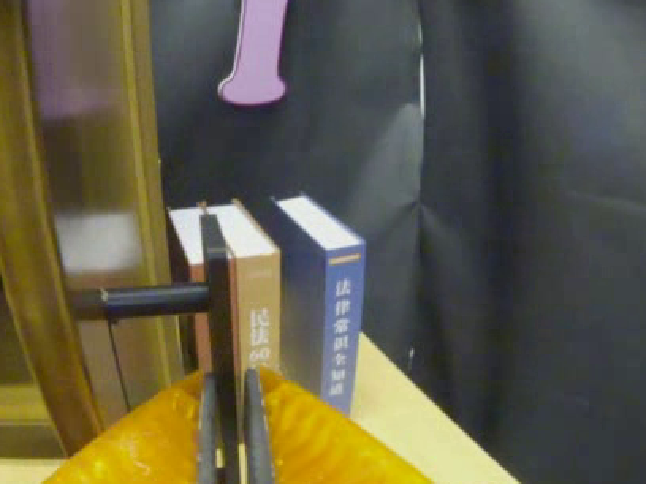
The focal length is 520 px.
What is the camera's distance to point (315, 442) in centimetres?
10.5

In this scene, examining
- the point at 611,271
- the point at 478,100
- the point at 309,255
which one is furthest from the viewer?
the point at 478,100

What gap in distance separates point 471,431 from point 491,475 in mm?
621

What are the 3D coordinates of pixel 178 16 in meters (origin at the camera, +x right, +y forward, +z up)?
(-0.260, 0.841, 0.480)

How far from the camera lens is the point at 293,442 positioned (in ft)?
0.345

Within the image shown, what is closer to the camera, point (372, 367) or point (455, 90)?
point (372, 367)

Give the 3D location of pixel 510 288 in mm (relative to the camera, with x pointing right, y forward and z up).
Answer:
(353, 907, -105)

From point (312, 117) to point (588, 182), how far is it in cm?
58.8

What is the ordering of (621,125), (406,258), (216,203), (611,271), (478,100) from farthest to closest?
1. (406,258)
2. (216,203)
3. (478,100)
4. (611,271)
5. (621,125)

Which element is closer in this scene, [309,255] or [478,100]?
[309,255]

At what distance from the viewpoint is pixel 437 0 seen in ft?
2.969

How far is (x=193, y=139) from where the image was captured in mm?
963

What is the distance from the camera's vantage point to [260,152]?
1031 millimetres

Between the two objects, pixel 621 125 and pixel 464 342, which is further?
pixel 464 342

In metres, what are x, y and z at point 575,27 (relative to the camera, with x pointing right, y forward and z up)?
(0.386, 0.614, 0.325)

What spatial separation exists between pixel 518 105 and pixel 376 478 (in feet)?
2.673

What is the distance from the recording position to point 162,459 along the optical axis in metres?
0.095

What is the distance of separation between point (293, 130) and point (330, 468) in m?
0.996

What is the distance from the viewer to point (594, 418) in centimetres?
72.9

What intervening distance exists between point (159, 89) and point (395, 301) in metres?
0.805

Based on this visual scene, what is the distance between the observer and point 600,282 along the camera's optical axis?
2.292 feet

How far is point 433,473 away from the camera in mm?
503

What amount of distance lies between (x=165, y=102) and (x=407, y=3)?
23.45 inches
